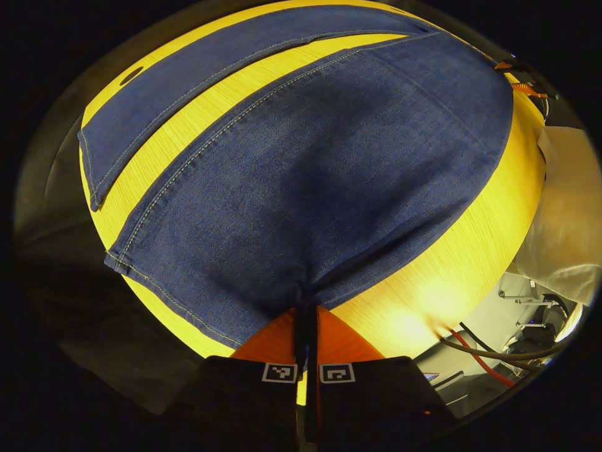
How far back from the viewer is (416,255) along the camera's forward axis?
12.3 cm

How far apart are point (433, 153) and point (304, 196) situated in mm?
104

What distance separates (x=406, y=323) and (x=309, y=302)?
85mm

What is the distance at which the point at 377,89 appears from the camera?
0.113 meters

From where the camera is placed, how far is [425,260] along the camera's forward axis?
0.407 feet

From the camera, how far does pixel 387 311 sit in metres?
0.128

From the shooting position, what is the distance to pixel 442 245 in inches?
4.83

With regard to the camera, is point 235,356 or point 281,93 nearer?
point 235,356

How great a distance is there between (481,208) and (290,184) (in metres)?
0.160

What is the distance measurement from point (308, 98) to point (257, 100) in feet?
0.121

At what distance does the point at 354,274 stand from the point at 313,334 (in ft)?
0.167

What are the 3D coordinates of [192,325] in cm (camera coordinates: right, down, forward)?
(-9.3, 9.4, 13.1)

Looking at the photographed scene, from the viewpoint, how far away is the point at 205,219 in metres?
0.125

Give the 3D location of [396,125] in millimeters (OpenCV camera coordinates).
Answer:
(68, -83, 116)

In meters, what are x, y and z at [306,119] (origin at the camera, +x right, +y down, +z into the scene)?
(0.003, -0.082, 0.118)

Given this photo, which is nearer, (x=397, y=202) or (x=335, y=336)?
(x=335, y=336)

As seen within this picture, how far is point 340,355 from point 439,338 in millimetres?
139

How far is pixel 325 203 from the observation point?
12.3cm

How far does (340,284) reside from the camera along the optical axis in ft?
0.404

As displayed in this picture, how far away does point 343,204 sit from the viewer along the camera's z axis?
122 millimetres
